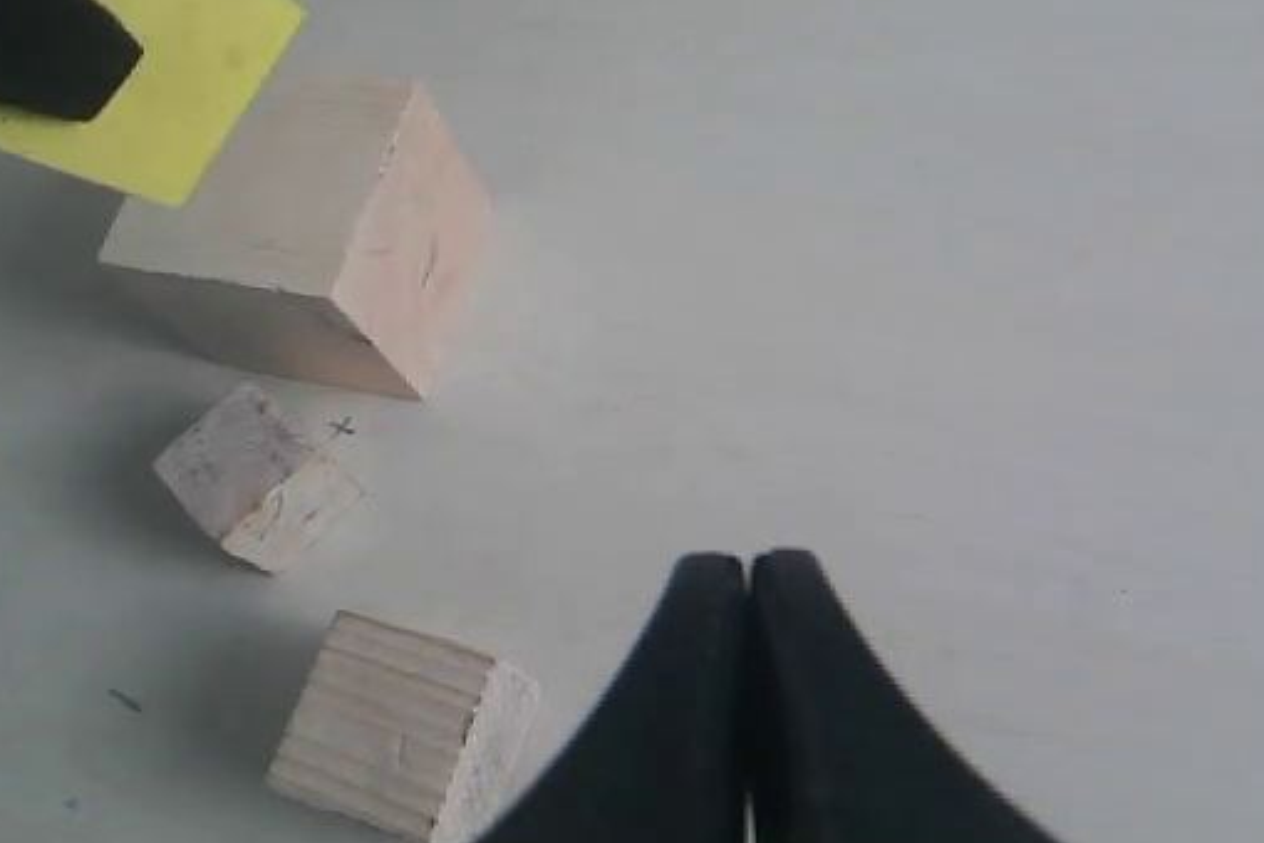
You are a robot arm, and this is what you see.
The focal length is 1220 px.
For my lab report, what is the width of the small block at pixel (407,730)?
6.6 cm
